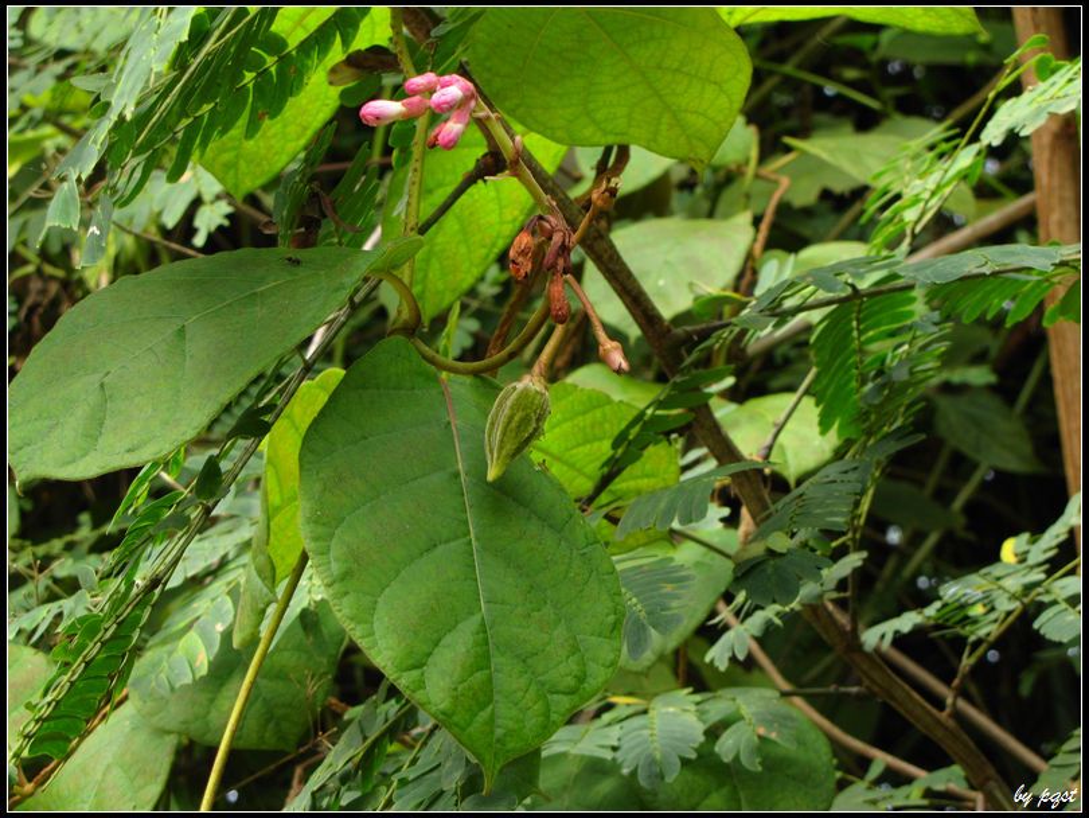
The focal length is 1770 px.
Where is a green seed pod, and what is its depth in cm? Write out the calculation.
Pixel: (515, 423)
Endpoints: (488, 482), (537, 378)
Size in pixels = √((537 - 488)² + (482 - 378)²) = 115 px
Physical size ≈ 3.3 cm
Distance = focal length × physical size / size in pixels = 1770 × 3.3 / 115 = 50.8 cm
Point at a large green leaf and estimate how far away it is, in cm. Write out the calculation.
Pixel: (453, 560)
Endpoints: (344, 378), (558, 725)
Size in pixels = √((558 - 344)² + (725 - 378)²) = 408 px
Physical size ≈ 11.4 cm
Distance = focal length × physical size / size in pixels = 1770 × 11.4 / 408 = 49.5 cm
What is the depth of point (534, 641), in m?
0.491
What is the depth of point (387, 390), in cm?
51.9
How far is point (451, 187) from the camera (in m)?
0.655
